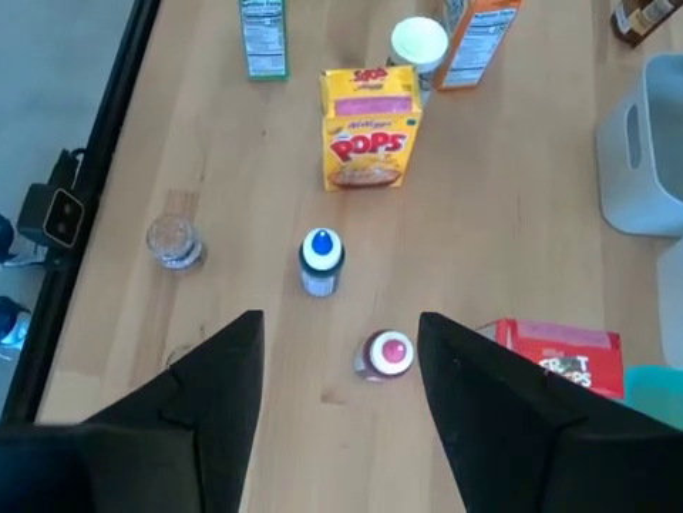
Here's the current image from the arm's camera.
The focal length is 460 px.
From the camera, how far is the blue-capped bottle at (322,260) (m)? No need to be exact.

About 0.32 m

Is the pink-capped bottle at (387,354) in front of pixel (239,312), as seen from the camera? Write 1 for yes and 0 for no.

1

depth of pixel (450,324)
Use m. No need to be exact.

About 0.10 m

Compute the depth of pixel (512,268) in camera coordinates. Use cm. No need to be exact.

About 43 cm

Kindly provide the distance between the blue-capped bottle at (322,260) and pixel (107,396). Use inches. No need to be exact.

About 9 in

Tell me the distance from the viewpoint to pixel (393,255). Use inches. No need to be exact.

About 17 in

